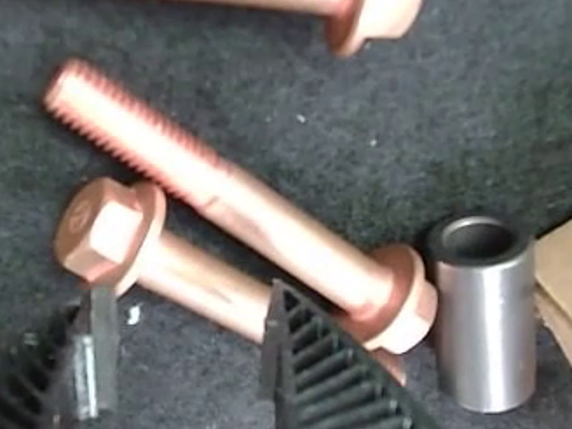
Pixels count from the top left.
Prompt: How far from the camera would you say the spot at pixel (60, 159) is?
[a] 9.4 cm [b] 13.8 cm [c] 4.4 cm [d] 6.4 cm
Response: b

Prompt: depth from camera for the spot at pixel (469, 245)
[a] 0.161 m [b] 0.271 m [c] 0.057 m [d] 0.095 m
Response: a

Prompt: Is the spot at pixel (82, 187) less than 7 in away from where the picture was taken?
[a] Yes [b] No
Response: a

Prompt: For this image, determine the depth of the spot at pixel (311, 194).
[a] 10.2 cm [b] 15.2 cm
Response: b

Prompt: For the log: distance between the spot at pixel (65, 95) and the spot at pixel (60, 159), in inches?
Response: 0.6 in

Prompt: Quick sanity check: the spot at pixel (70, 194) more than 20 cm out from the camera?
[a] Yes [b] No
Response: b

